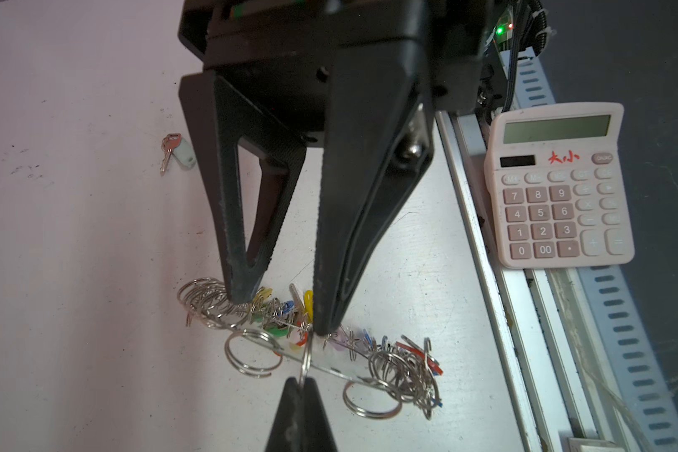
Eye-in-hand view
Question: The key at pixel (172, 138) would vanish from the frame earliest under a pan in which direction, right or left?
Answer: right

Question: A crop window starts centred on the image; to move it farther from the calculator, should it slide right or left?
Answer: left

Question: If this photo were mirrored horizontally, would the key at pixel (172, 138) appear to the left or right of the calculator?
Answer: right

